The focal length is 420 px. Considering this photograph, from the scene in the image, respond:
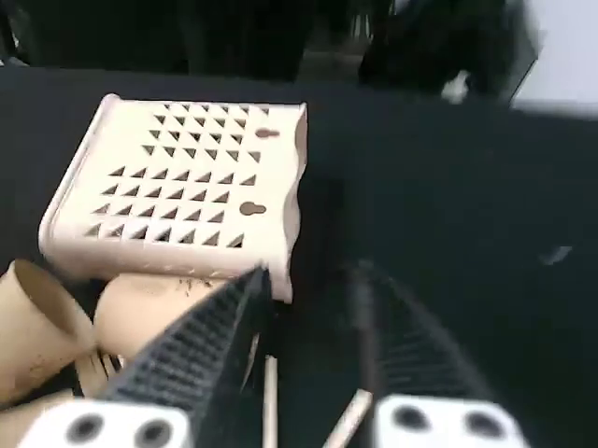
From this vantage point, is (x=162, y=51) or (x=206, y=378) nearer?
(x=206, y=378)

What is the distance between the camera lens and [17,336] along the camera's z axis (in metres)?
0.251

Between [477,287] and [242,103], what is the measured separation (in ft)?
0.913

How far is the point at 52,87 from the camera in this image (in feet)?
1.463

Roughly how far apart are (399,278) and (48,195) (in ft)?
0.999

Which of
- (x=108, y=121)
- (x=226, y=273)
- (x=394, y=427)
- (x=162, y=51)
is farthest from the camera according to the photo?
(x=162, y=51)

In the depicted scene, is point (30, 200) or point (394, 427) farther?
point (30, 200)

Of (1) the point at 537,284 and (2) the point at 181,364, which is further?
(1) the point at 537,284

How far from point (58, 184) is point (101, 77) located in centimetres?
14.3

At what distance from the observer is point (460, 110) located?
418 millimetres

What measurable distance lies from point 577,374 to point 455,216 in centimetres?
13.9

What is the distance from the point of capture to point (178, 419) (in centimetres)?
7.6

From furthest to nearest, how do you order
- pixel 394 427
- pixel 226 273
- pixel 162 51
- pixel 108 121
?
pixel 162 51 → pixel 108 121 → pixel 226 273 → pixel 394 427

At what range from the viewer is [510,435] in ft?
0.239

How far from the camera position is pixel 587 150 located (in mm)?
388

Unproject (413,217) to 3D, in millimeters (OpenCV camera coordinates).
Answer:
(100, 0, 353)

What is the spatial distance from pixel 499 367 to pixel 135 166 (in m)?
0.290

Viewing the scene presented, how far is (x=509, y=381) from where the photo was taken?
283 millimetres

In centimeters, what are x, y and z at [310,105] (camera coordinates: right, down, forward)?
(1.8, -11.3, 42.7)

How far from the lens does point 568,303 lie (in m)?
0.311

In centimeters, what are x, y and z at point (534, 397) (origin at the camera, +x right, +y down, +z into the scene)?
(15.8, 11.7, 27.7)

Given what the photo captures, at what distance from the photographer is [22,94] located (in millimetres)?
441

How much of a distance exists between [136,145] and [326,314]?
0.624 feet
